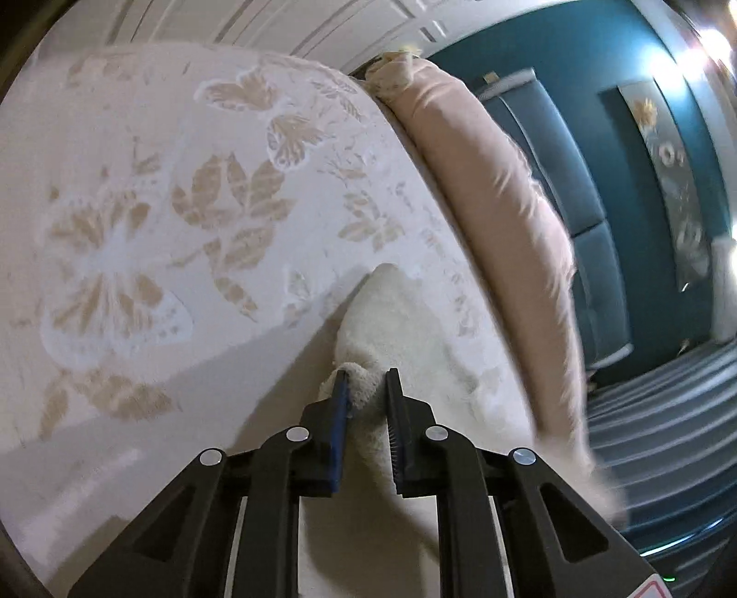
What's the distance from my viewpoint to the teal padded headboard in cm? around 116.9 centimetres
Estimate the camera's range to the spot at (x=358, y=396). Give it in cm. around 11.6 centimetres
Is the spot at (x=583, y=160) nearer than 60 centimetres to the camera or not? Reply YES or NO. NO
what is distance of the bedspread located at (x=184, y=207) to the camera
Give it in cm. around 14.1 centimetres
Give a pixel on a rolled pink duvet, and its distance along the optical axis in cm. (x=498, y=207), 52.1 centimetres
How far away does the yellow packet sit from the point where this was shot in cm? I can't spot any yellow packet.
